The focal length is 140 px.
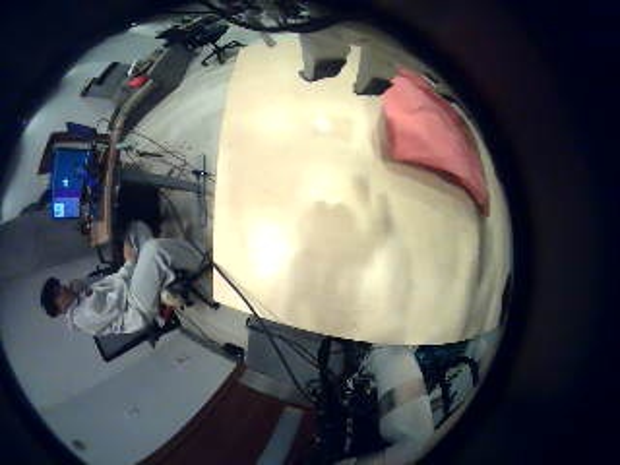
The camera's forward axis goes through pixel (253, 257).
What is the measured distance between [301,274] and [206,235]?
3.997 feet

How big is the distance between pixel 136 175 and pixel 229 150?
81.5 centimetres

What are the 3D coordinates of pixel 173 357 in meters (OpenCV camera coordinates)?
(-0.870, 1.085, 1.247)

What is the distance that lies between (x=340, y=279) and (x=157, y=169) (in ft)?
7.27

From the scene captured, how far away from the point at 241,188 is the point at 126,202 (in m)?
1.70

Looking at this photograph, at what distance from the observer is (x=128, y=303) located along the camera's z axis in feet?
2.22

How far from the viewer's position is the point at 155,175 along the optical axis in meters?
0.76

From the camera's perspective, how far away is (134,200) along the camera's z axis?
1269mm

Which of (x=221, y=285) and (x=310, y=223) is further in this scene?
(x=221, y=285)

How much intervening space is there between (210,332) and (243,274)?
157.2 centimetres

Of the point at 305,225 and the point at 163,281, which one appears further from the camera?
the point at 163,281

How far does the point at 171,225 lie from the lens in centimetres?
148.7

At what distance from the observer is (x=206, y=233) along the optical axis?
130.1 centimetres

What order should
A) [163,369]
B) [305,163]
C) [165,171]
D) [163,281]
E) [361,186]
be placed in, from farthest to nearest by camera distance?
[165,171]
[163,369]
[163,281]
[305,163]
[361,186]

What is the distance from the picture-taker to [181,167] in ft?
4.34

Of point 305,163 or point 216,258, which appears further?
point 216,258

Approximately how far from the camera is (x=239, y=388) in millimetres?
1016

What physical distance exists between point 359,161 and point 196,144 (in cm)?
162.8

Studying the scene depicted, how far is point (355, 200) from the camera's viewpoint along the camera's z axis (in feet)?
0.57

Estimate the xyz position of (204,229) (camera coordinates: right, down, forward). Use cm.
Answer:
(-45.8, -26.4, 129.5)

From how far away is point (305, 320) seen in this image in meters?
0.24

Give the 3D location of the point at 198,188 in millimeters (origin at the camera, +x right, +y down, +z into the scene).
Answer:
(-459, -577, 1094)

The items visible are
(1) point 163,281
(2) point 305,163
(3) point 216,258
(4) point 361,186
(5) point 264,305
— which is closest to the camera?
(4) point 361,186
